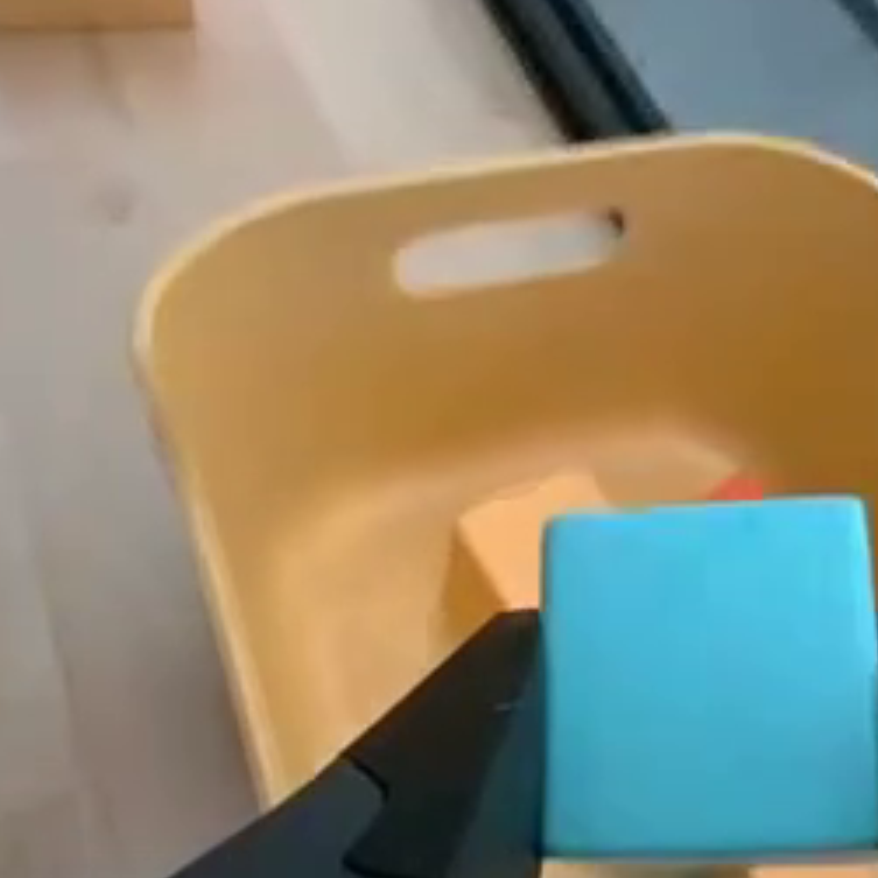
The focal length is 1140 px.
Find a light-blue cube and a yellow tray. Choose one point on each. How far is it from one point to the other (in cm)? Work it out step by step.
Light-blue cube: pixel (708, 599), depth ~ 9.8 cm
Yellow tray: pixel (778, 348), depth ~ 24.7 cm
Gap across the image ~ 4.7 cm
Depth gap = 24.7 - 9.8 = 14.9 cm
Straight-line distance = sqrt(gap across the image**2 + depth gap**2) = sqrt(4.7**2 + 14.9**2) = 15.6 cm
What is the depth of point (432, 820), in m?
0.067
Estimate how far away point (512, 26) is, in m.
0.346
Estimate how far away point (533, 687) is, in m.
0.090
